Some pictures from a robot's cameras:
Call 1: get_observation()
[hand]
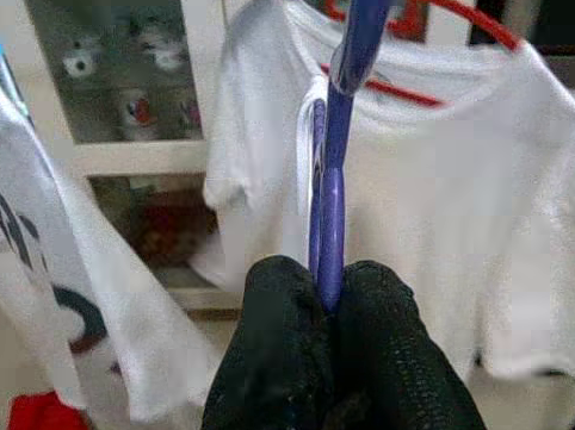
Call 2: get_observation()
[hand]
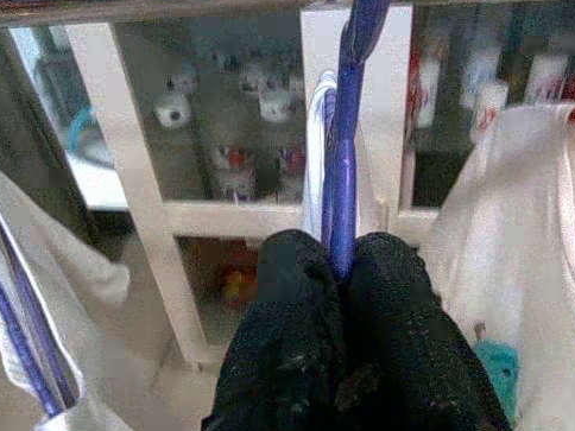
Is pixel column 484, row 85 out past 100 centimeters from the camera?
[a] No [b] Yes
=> a
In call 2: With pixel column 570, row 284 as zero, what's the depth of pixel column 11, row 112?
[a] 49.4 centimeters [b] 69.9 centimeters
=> b
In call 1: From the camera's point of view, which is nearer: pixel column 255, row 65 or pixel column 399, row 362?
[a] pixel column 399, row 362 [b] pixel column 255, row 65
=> a
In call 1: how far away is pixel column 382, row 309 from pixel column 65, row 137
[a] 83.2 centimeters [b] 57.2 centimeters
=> a
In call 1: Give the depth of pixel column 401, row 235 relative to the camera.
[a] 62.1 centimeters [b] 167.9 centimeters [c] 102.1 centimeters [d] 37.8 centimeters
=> d
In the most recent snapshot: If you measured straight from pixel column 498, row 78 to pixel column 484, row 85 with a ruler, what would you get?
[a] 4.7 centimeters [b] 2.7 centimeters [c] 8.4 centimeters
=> b
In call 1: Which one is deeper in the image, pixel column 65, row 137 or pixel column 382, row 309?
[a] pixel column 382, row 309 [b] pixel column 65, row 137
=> b
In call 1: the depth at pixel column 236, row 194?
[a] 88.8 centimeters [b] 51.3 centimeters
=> b
